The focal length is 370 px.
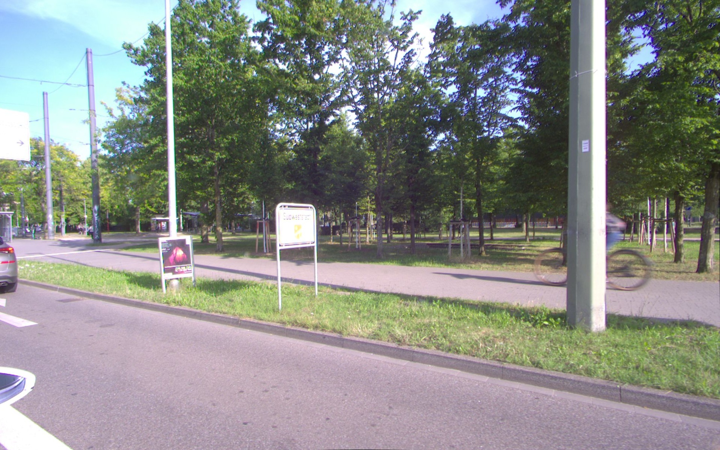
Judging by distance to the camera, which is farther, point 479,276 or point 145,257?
point 145,257

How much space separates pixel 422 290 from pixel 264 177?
1135cm

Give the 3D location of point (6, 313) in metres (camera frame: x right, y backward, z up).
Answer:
(-6.63, -6.91, -1.47)

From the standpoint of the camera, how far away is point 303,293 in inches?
290

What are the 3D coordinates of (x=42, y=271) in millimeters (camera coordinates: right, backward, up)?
(-10466, -12121, -1254)

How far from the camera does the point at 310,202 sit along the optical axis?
1503cm

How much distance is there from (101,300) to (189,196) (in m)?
11.6

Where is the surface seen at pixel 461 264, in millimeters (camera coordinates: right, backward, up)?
(2969, -10771, -928)

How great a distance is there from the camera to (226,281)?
8.81 metres

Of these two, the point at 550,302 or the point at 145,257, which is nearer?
the point at 550,302

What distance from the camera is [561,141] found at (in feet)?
32.6

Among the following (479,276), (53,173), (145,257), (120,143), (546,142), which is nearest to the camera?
(479,276)

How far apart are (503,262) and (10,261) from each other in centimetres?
1344

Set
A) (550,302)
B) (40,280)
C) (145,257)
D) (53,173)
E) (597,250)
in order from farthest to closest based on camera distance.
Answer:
(53,173) → (145,257) → (40,280) → (550,302) → (597,250)

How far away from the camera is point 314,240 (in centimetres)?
694

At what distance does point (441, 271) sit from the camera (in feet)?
31.7

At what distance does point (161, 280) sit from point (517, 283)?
28.1 feet

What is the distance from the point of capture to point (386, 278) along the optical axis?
883 cm

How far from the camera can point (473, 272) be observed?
30.9ft

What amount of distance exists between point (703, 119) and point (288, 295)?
824 centimetres

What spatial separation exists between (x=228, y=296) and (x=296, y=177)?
7245 mm

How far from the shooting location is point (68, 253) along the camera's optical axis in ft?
62.7

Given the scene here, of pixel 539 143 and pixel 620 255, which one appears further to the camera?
pixel 539 143
